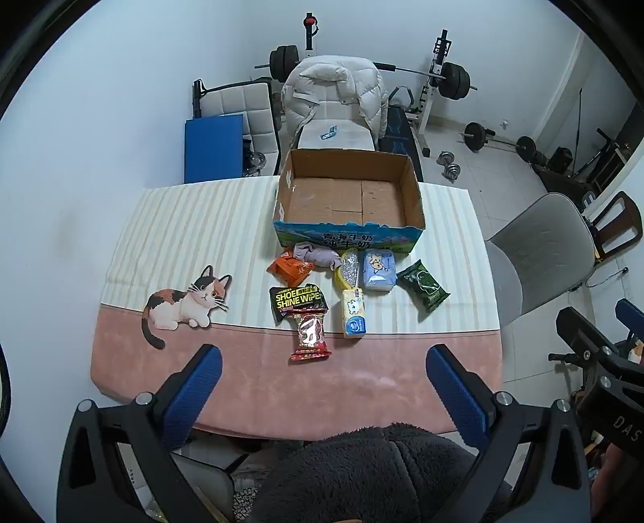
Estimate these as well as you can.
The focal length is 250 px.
Not the pixel distance, the real one: how far is the blue tissue pack at 378,268 from the green wipes pack at 423,290? Reply in plain English.

The vector from the blue tissue pack at 378,268 to the green wipes pack at 423,290 has a length of 4.4 inches.

Nearer to camera: the white jacket at 368,90, or the red snack pack at 309,334? Reply in plain English.

When the white jacket at 368,90 and the red snack pack at 309,334 are compared by distance to the camera, the closer is the red snack pack.

From the camera, how far is the yellow tissue pack at 353,313? Reply in plain English.

The depth of the yellow tissue pack at 353,313 is 18.9 inches.

Would you say the black shoe-wipe pack at 298,300 or the empty cardboard box at 348,197 is farther from the camera? Reply in plain English.

Of the black shoe-wipe pack at 298,300 and the empty cardboard box at 348,197, the one sitting further away is the empty cardboard box.

